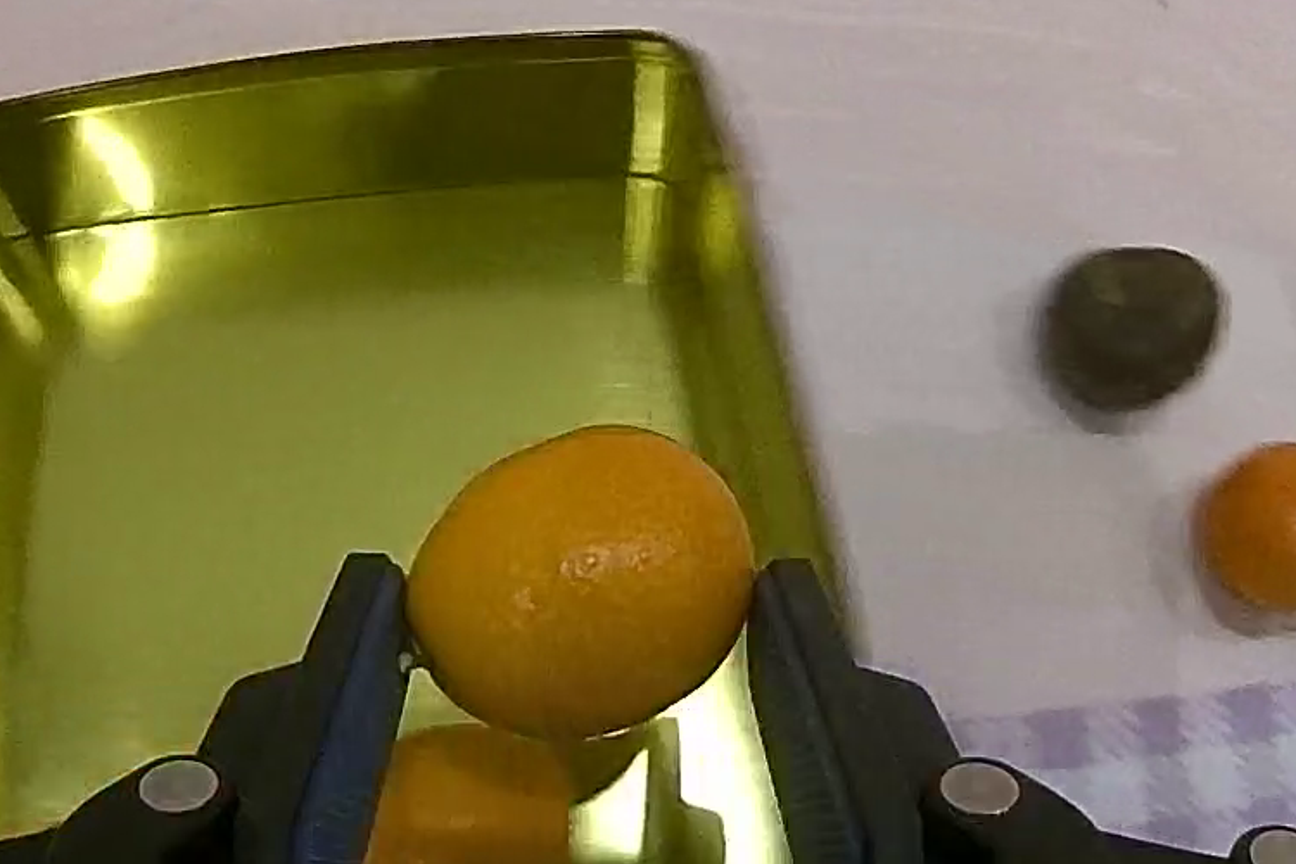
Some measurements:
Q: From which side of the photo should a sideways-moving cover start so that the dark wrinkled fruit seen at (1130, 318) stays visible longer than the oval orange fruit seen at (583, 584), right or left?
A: left
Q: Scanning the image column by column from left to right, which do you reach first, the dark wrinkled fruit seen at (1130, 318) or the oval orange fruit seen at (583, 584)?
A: the oval orange fruit
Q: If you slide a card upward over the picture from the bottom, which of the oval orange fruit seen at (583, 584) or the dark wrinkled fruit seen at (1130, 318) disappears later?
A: the dark wrinkled fruit
